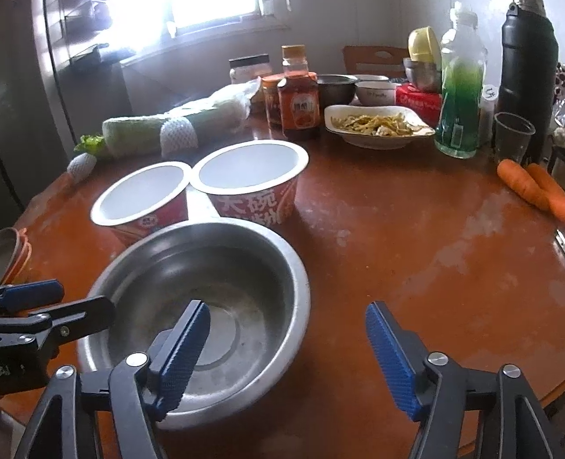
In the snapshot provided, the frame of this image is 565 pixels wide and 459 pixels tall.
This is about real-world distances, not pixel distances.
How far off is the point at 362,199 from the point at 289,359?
19.9 centimetres

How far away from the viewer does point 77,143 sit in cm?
80.3

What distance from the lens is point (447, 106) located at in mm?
299

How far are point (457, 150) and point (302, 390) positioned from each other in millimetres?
365

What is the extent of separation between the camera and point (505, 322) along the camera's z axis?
0.14 m

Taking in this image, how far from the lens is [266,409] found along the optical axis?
128 mm

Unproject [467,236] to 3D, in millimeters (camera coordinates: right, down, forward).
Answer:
(170, 6, 208)

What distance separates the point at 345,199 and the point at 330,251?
7.8cm

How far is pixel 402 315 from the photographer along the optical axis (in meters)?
0.16

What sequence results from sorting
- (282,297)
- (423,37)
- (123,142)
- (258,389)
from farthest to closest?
(123,142)
(423,37)
(282,297)
(258,389)

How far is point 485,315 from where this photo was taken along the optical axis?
0.15 meters

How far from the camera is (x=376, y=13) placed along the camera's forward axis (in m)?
1.05

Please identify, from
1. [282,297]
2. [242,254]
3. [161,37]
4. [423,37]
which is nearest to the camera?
[282,297]

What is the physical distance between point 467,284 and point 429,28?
1.399ft

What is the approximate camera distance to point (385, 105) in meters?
0.47

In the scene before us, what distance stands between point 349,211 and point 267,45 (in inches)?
51.54

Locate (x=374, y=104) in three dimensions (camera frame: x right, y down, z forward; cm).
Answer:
(18.1, -24.9, 47.5)

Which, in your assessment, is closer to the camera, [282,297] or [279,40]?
[282,297]

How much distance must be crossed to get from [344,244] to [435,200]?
125 millimetres

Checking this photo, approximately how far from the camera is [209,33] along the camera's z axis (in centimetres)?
109.5

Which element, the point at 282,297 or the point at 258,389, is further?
the point at 282,297

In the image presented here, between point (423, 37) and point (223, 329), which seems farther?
point (423, 37)

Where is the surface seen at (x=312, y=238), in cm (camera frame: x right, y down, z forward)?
(2.6, 0.8, 23.4)
